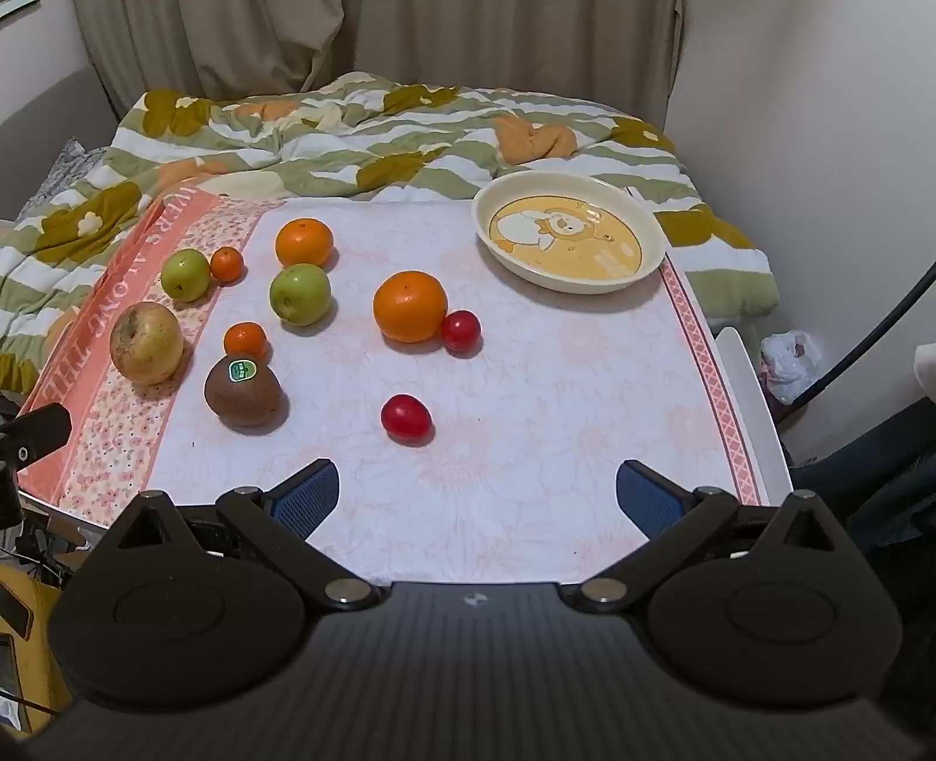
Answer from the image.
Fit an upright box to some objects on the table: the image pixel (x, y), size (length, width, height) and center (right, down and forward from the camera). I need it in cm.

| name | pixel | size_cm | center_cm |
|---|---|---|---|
| brown avocado | [241, 389] | [5.9, 4.2, 4.2] | [-16.6, 1.4, 29.9] |
| orange fruit | [410, 307] | [5.5, 4.4, 4.7] | [-4.6, -5.1, 34.4] |
| green apple | [300, 294] | [5.1, 3.6, 4.9] | [-14.1, -6.6, 35.0] |

